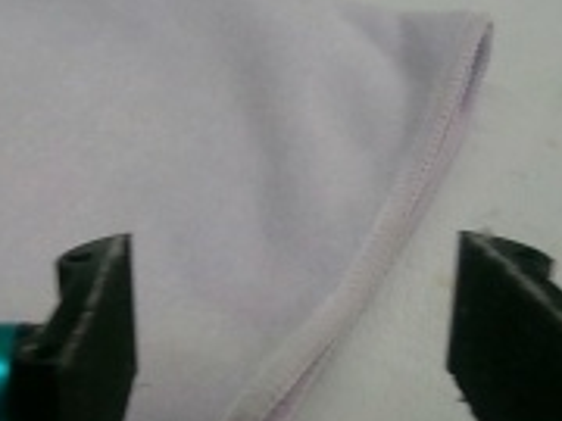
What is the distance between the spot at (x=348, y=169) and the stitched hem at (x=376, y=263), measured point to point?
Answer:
4.0cm.
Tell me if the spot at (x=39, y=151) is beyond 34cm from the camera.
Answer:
No.
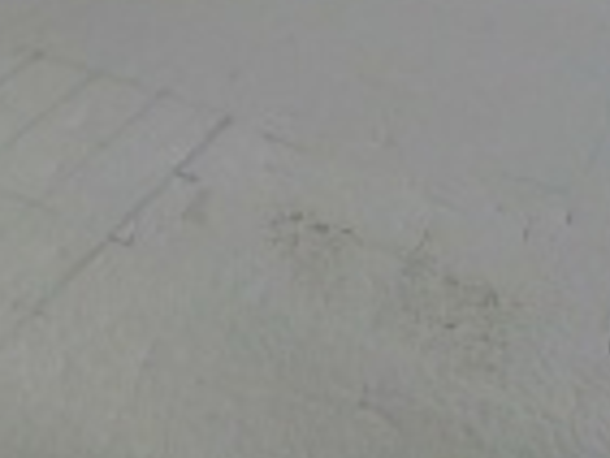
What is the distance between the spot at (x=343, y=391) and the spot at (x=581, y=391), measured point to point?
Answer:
3.9cm.
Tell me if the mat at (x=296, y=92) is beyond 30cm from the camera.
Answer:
No.
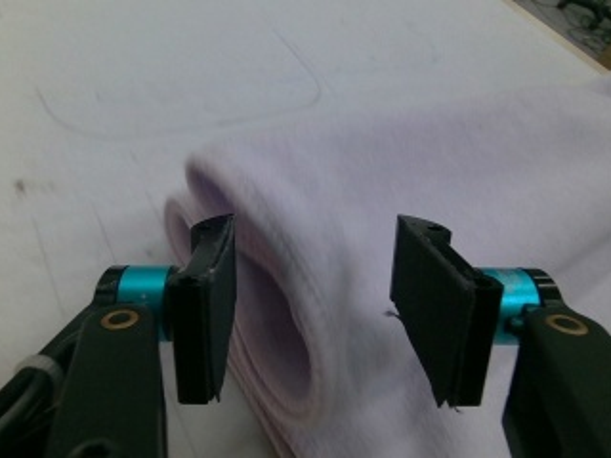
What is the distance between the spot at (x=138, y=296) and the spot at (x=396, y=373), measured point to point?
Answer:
6.8cm.
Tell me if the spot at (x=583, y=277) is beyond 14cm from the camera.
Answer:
Yes.
